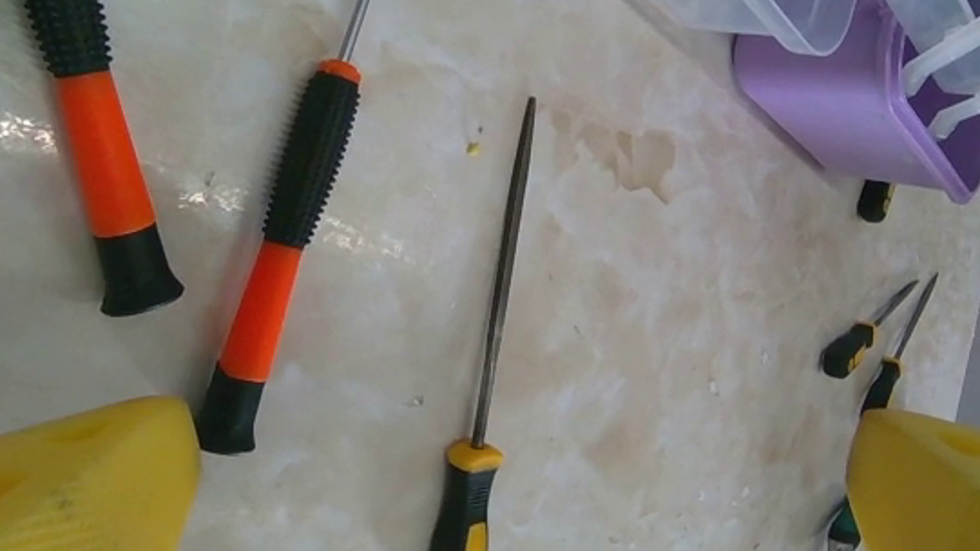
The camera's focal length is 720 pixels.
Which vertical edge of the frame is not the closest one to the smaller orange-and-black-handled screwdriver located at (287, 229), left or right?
Right

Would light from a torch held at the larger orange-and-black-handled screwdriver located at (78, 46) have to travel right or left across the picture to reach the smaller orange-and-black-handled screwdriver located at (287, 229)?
Right

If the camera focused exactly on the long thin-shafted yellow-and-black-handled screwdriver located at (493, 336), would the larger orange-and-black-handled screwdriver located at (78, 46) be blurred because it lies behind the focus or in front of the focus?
In front of the focus

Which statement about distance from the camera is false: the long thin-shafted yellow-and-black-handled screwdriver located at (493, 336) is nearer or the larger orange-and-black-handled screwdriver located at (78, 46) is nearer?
The long thin-shafted yellow-and-black-handled screwdriver is nearer

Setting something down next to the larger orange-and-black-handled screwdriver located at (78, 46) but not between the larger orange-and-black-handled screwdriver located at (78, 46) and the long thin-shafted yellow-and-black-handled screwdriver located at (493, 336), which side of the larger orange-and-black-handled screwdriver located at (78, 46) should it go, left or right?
Left

